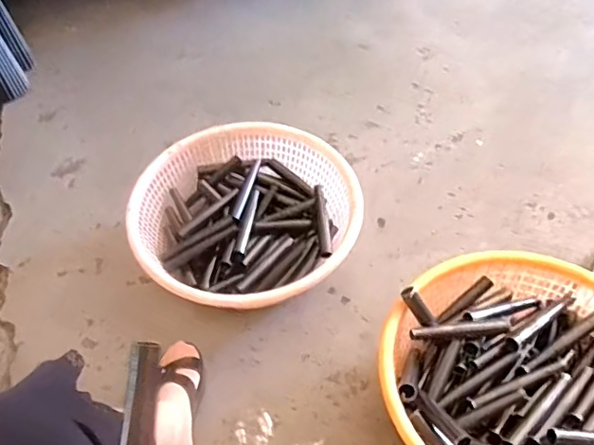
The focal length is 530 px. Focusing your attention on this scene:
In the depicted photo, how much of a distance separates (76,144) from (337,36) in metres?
0.709

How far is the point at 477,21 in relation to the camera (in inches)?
57.71

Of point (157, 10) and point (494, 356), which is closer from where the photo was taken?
point (494, 356)

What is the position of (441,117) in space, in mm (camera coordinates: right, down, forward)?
(321, -229, 1236)

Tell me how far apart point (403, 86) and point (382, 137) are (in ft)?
0.554

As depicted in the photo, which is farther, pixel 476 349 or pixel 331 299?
pixel 331 299

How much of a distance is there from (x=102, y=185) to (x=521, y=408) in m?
0.895

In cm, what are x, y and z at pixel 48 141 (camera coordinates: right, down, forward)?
(-57.7, -18.5, 120.8)

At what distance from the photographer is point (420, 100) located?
1.271 m

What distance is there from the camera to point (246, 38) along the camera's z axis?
1.389 m

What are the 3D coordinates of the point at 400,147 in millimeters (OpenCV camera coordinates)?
(222, -160, 1191)

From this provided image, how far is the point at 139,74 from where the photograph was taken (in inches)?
51.32

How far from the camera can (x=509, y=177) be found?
3.699ft

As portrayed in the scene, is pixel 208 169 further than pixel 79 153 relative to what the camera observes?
No

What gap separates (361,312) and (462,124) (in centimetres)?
53.7

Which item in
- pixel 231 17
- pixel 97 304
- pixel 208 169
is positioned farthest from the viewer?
pixel 231 17

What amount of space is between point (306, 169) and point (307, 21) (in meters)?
0.608

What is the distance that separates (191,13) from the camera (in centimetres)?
146.0

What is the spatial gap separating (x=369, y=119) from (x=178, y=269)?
580mm

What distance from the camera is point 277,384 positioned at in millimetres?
847

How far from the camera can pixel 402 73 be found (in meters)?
1.323

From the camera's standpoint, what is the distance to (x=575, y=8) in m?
1.489

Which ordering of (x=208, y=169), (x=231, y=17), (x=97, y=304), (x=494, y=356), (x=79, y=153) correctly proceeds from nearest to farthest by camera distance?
(x=494, y=356)
(x=97, y=304)
(x=208, y=169)
(x=79, y=153)
(x=231, y=17)
